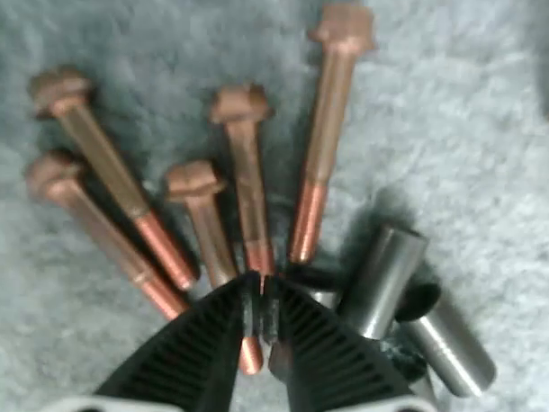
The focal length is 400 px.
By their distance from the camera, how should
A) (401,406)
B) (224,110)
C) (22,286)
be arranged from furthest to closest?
(22,286)
(224,110)
(401,406)

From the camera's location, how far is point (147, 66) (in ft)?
0.398

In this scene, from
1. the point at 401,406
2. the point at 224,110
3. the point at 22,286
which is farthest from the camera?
the point at 22,286

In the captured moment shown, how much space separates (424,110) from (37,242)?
0.129 meters

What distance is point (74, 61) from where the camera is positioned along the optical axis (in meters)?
0.122

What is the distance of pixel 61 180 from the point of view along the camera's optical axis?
0.129 meters

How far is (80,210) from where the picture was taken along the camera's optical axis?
0.130m

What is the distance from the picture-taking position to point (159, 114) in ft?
0.408

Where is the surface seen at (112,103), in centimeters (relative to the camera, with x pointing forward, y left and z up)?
(12.5, 4.9, 3.1)

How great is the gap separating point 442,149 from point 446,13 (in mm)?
38

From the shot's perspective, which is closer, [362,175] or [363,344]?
[363,344]

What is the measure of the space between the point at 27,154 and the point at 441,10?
0.131 m

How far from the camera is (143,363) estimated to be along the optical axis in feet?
0.281

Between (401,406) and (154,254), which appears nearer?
(401,406)

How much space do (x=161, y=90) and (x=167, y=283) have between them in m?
0.063

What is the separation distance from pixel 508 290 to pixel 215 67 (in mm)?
115

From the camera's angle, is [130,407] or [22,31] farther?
[22,31]

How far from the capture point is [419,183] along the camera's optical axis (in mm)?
124

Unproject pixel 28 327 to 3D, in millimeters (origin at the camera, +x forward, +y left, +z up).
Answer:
(143, 85, -42)

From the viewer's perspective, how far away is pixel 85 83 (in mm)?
122

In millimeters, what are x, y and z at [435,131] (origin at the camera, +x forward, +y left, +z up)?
(120, -48, 22)

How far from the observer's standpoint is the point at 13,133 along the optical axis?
0.128 m

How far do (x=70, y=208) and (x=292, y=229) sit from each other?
0.230ft
